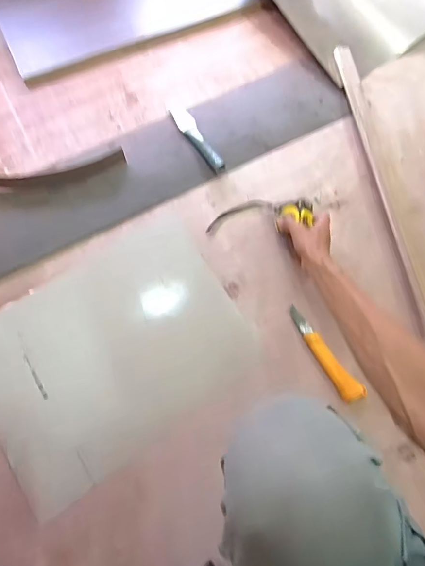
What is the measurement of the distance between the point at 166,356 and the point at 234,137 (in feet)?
1.495

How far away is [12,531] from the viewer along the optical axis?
596mm

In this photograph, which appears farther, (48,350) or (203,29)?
(203,29)

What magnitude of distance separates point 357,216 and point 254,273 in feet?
0.807

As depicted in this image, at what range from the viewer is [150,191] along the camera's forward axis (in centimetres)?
74.2

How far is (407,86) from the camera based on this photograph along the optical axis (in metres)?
0.790

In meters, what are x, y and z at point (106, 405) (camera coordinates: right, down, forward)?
(-0.178, 0.203, 0.655)

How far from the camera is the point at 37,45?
83.2 centimetres

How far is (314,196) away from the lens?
30.01 inches

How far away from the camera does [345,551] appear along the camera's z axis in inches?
8.76

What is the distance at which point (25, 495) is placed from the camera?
0.610m

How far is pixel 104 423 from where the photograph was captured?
64.6cm

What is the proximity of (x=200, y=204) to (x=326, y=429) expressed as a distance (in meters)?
0.557

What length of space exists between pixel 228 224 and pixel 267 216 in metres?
0.080

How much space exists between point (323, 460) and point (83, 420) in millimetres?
508

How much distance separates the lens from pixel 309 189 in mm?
765

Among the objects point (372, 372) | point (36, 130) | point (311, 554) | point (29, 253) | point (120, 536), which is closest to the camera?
point (311, 554)

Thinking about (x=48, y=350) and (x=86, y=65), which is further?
(x=86, y=65)

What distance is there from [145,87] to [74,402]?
0.660 m

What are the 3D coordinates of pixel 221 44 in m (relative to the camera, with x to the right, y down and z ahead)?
(0.020, -0.562, 0.832)

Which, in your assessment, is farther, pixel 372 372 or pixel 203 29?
pixel 203 29

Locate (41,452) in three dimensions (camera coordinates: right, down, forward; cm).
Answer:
(-26.9, 26.3, 62.3)

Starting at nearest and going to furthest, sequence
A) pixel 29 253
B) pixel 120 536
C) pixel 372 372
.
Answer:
pixel 372 372
pixel 120 536
pixel 29 253
